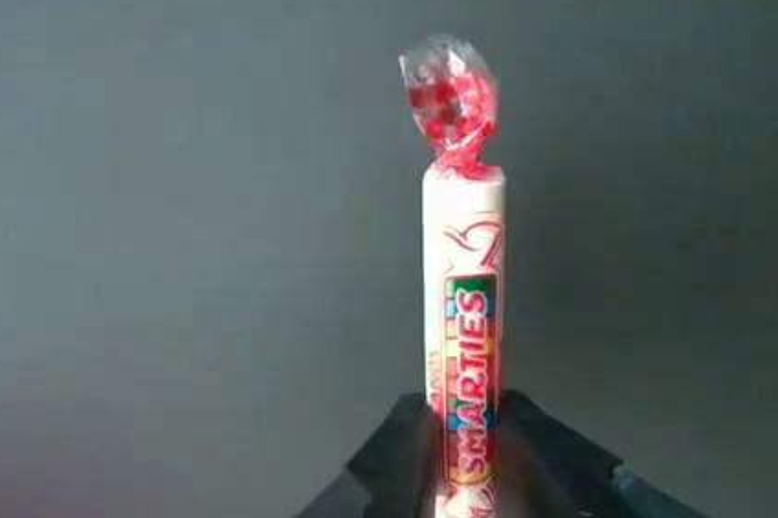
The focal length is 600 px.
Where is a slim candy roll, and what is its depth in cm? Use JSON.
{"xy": [444, 72], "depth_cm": 8.1}
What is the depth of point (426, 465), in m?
0.081
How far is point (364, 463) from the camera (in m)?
0.076
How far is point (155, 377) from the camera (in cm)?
16.2
